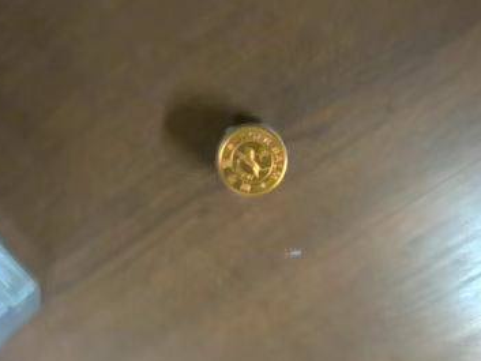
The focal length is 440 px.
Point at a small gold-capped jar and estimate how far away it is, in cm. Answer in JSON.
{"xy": [252, 153], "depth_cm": 24.4}
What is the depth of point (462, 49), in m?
0.284
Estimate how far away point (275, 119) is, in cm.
29.0
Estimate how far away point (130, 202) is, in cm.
30.0
